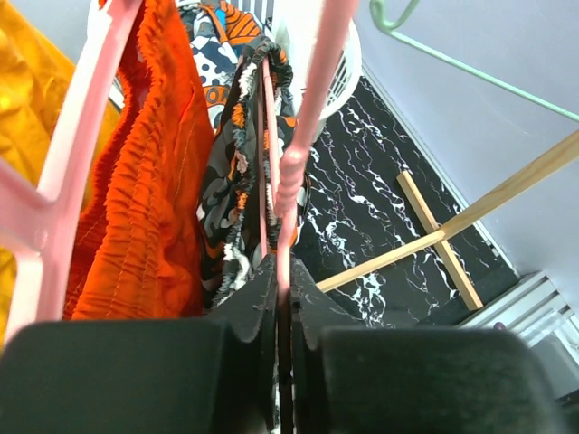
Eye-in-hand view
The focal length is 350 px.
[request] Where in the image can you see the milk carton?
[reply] I can't see the milk carton here.
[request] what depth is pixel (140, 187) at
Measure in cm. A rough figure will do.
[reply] I'd estimate 16 cm.
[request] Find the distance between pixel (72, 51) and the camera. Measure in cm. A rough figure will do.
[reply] It's 62 cm away.
